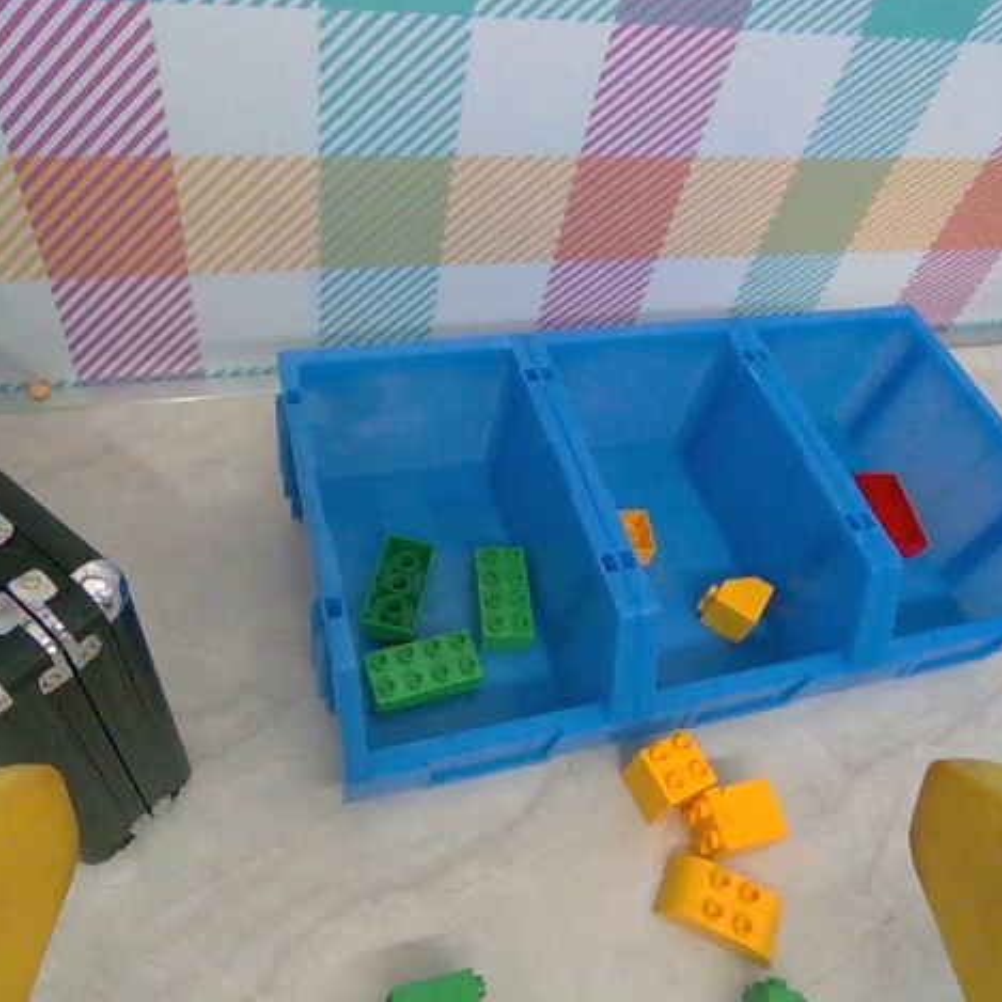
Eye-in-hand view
- On a centred gripper, which side is a bumper pad against the yellow lego near 716,904 least needed, left or right?
- Left
- Comparing the blue tray near 736,430 with the yellow lego near 716,904, is it an error to call the blue tray near 736,430 the smaller one?
- Yes
- Should a claim that the blue tray near 736,430 takes up less space than the yellow lego near 716,904 be corrected?
- Yes
- Say the yellow lego near 716,904 is blown rightward. Does it drift toward the edge or the middle of the image?
- The edge
